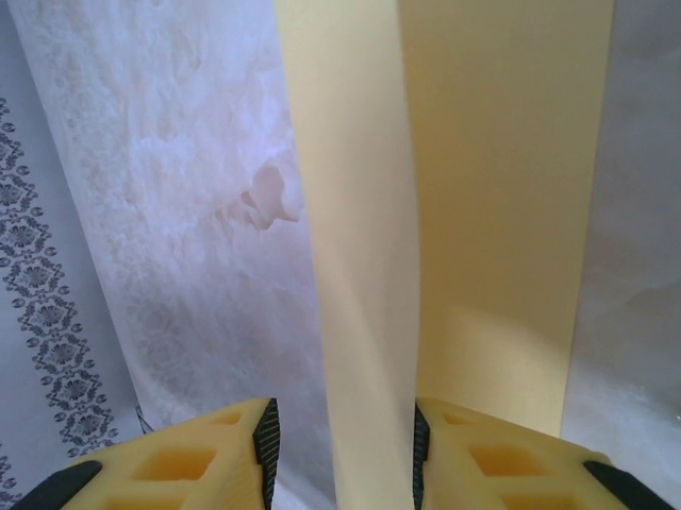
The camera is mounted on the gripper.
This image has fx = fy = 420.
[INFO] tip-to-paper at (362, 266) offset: 0.01 m to the right; 0.01 m up; 0.07 m forward
